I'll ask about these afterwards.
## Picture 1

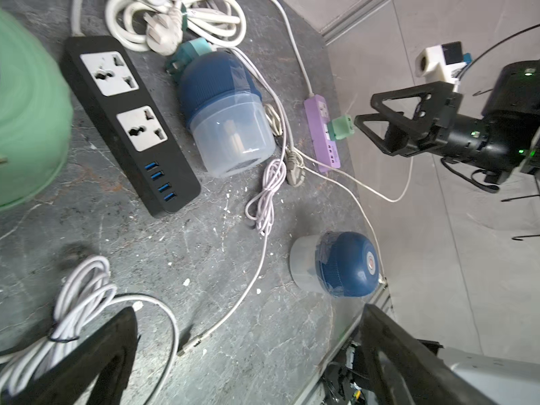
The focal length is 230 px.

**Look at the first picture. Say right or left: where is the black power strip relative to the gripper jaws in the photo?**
Left

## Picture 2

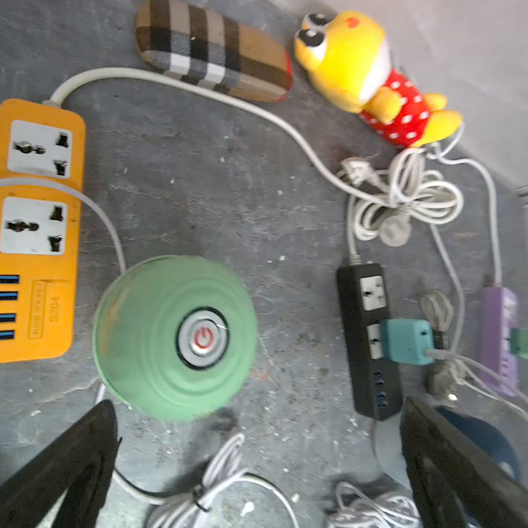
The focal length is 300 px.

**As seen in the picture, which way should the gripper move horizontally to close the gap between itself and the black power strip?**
Right

